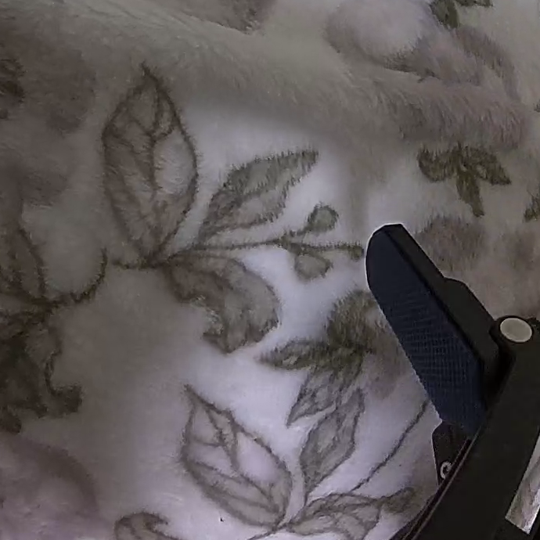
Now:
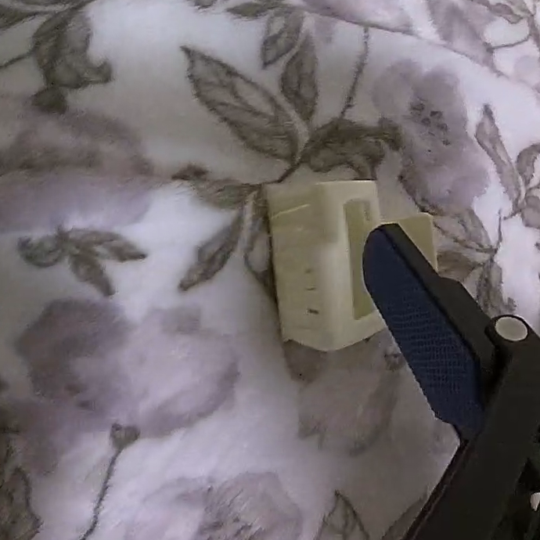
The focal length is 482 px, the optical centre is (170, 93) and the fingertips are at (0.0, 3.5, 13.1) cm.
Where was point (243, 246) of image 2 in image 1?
out of view
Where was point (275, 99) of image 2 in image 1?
out of view
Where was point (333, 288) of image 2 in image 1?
out of view
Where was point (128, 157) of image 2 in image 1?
[504, 84]
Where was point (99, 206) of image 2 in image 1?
[495, 127]
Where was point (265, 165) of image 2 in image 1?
out of view
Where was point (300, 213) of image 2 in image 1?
out of view
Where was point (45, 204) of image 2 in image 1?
[455, 117]
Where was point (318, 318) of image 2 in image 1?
out of view
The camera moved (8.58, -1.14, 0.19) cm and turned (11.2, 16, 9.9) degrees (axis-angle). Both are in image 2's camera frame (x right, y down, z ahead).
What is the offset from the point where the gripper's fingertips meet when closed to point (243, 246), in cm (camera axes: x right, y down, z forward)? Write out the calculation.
Match in image 1: out of view, so can't triangulate
Depth by eye ≈ 15.2 cm
Right of the camera ≈ 2.4 cm
Down from the camera ≈ 5.0 cm
From the fingertips = (right, down, depth) - fingertips = (2.4, 5.0, 15.2) - (0.0, 3.5, 13.1) = (2.4, 1.5, 2.1) cm
Between the fingers? no
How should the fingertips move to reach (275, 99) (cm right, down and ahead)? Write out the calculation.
Match in image 1: out of view, so can't triangulate
Depth by eye ≈ 17.9 cm
Right of the camera = (x - centre x) · depth / focal length = (275 - 170) · 17.9 / 482 = 3.9 cm
Down from the camera = (y - centre y) · depth / focal length = (99 - 93) · 17.9 / 482 = 0.2 cm
From the fingertips = (right, down, depth) - fingertips = (3.9, 0.2, 17.9) - (0.0, 3.5, 13.1) = (3.9, -3.3, 4.8) cm
Between the fingers? no
